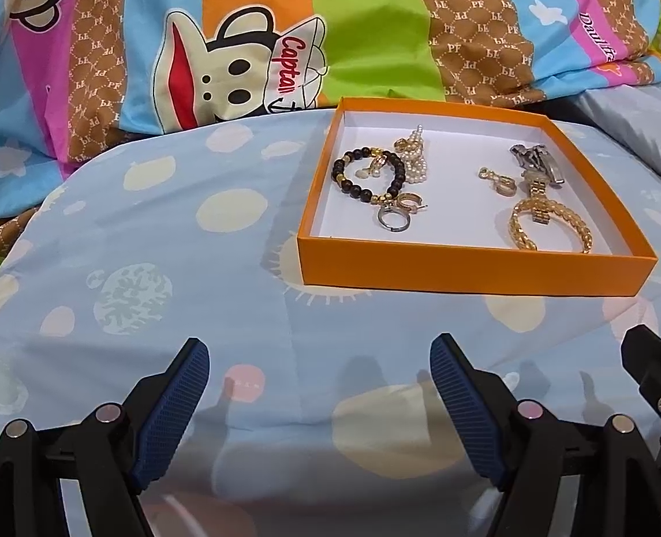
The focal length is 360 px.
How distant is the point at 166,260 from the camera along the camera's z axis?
201mm

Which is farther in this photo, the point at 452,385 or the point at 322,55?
the point at 322,55

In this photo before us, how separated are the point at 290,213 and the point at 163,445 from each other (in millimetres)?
176

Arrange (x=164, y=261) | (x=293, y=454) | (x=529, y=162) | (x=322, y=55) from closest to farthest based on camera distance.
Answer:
(x=293, y=454) → (x=164, y=261) → (x=529, y=162) → (x=322, y=55)

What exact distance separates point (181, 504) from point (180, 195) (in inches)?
8.48

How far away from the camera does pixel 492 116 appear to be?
29.6 centimetres

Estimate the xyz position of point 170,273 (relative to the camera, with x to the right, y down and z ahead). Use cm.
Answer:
(-9.4, 0.4, 19.3)

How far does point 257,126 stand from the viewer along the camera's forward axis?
328 mm

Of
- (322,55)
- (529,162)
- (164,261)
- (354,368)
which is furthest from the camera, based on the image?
(322,55)

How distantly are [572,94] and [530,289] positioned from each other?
1.216ft

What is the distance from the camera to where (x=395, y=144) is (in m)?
0.276

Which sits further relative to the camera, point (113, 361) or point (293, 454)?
point (113, 361)

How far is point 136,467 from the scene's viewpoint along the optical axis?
0.184ft

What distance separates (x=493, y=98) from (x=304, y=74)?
23.8 centimetres

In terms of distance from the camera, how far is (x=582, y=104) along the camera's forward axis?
0.350 m

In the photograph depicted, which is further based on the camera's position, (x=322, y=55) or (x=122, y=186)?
(x=322, y=55)

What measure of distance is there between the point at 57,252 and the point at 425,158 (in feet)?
0.996

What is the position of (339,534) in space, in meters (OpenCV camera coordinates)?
(0.004, 0.095, 0.101)

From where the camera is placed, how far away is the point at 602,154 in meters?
0.288

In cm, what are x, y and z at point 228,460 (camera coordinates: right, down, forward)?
(-3.9, 7.6, 12.1)

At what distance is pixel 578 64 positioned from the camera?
35.4cm

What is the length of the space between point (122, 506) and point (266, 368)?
0.357ft

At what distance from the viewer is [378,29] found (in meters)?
0.353
